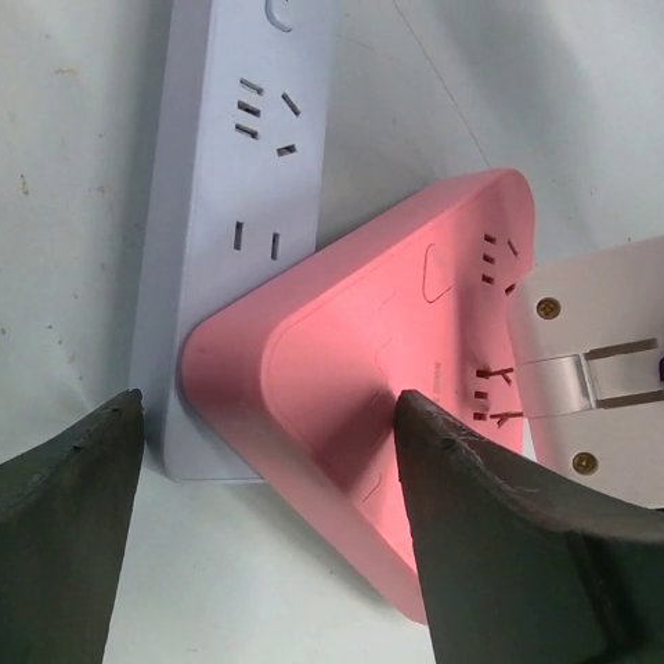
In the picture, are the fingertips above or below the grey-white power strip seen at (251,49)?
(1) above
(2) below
(2) below

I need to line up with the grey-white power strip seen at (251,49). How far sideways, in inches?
left: 0.2 in

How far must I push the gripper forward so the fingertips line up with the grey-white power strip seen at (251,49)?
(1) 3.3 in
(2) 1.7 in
(1) 3.3 in

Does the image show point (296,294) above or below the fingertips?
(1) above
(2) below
(1) above

